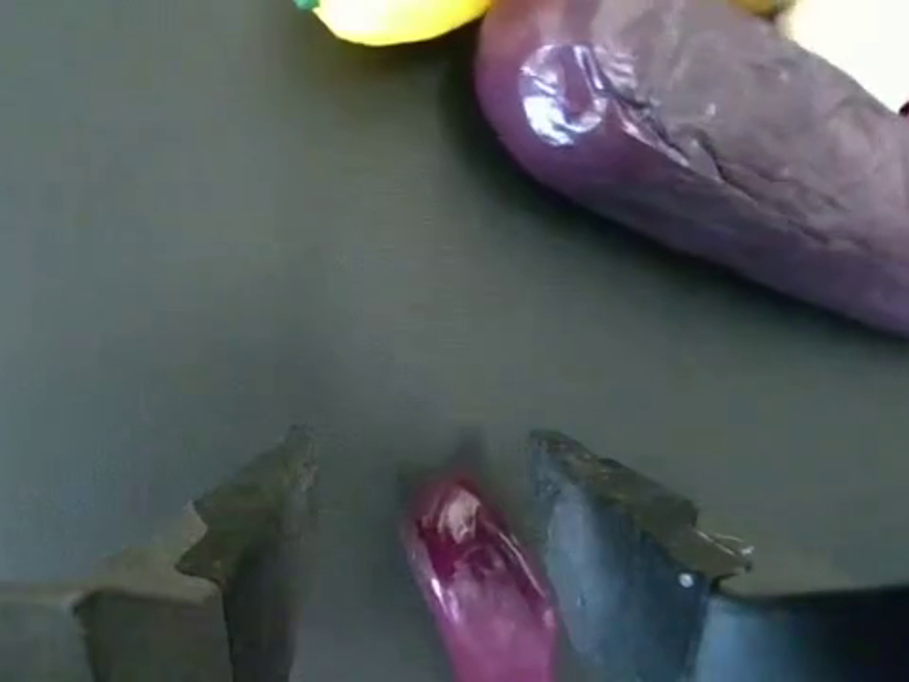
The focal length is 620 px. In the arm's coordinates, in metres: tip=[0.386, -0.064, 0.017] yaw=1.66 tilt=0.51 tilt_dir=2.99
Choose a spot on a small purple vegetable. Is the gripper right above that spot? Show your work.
Small purple vegetable: pixel (476, 576)
Where the gripper would land: (402, 452)
Gap right in the picture: about 0.012 m
Gap up in the picture: about -0.024 m
Picture right, in the arm's axes = (cos(yaw), sin(yaw)) = (cos(1.66), sin(1.66)) = (-0.089, 0.996)
Picture up, in the arm's axes = (-sin(yaw), cos(yaw)) = (-0.996, -0.089)
Move = gap right * picture right + gap up * picture up = 0.012 * (-0.089, 0.996) + (-0.024) * (-0.996, -0.089) = (0.023, 0.014) m
New position = tip + move = (0.386, -0.064) + (0.023, 0.014) = (0.409, -0.050) m
Length of the move = sqrt(0.023^2 + 0.014^2) = 0.027 m
Lined up (within 0.02 m)? 0.027 >= 0.02, so no
